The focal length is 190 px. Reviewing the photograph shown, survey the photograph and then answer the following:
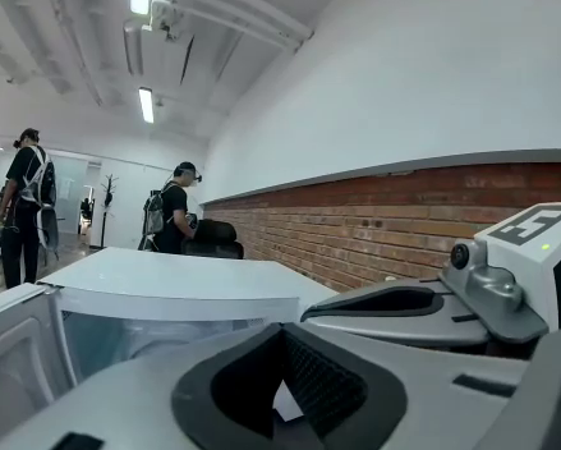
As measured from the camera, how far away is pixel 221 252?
151.3 cm

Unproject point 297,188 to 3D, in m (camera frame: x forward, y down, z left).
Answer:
(1.417, -0.271, -0.123)

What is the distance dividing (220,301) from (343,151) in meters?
0.906

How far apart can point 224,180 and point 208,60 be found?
167.7 centimetres

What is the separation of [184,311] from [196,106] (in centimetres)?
398.1

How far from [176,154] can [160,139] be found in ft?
1.672

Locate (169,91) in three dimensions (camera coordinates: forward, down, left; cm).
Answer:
(233.0, -202.1, 165.5)

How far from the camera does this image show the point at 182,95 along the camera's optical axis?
2.749 metres

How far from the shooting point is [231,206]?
104.79 inches

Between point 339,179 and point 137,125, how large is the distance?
15.487 feet

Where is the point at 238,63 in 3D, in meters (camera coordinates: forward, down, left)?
(2.050, -2.097, 0.534)

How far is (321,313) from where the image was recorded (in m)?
0.116

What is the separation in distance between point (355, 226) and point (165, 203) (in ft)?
5.195

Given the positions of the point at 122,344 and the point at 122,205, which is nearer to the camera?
the point at 122,344

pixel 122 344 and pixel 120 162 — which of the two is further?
pixel 120 162

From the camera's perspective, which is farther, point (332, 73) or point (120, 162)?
point (120, 162)

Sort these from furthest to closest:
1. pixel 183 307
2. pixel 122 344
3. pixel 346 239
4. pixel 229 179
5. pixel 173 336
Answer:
pixel 229 179
pixel 346 239
pixel 173 336
pixel 122 344
pixel 183 307

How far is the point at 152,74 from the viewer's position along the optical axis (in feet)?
6.239

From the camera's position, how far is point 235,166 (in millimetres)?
2300

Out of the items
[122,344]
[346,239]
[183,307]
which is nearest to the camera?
[183,307]

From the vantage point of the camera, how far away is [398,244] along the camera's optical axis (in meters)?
0.753

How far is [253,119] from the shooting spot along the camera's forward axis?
6.724ft

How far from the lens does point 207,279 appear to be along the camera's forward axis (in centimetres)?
29.9
